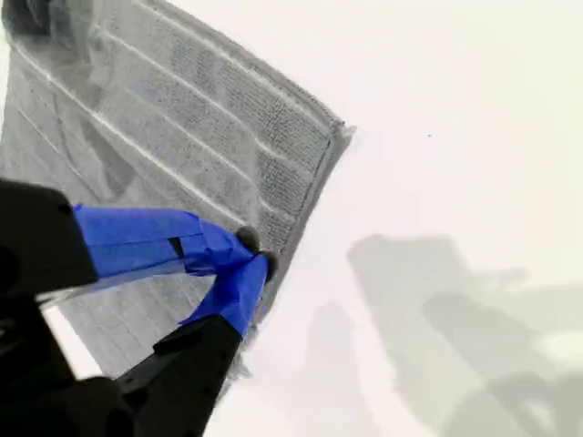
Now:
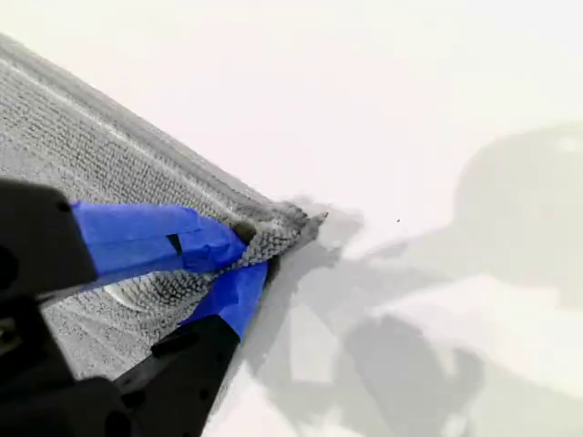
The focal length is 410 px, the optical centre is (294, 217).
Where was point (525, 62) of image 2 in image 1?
out of view
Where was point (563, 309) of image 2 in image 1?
out of view
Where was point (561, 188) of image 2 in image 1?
out of view
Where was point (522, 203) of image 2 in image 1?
out of view
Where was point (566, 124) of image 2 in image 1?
out of view
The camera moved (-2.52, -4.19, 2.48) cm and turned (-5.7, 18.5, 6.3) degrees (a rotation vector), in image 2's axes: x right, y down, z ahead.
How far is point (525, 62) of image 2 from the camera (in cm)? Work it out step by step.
Match in image 1: out of view, so can't triangulate
Estimated depth ≈ 12.0 cm
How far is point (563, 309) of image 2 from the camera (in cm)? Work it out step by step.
Match in image 1: out of view, so can't triangulate
Estimated depth ≈ 14.2 cm
